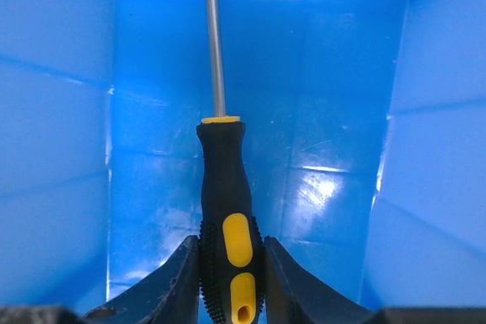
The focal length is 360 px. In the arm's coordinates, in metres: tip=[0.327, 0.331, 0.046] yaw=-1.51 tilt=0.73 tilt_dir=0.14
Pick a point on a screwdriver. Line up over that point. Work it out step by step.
Screwdriver: pixel (230, 239)
Spot straight below the gripper: (234, 244)
Gap right in the picture ≈ 0.001 m
Gap up in the picture ≈ 0.008 m
Picture right, in the arm's axes = (cos(yaw), sin(yaw)) = (cos(-1.51), sin(-1.51)) = (0.061, -0.998)
Picture up, in the arm's axes = (-sin(yaw), cos(yaw)) = (0.998, 0.061)
Move = gap right · picture right + gap up · picture up = 0.001 · (0.061, -0.998) + 0.008 · (0.998, 0.061) = (0.008, -0.001) m
Target = tip + move = (0.327, 0.331) + (0.008, -0.001) = (0.335, 0.330) m
Distance to move = √(0.008² + (-0.001)²) = 0.008 m
Lined up before moving (within 0.02 m)? 0.008 < 0.02, so yes
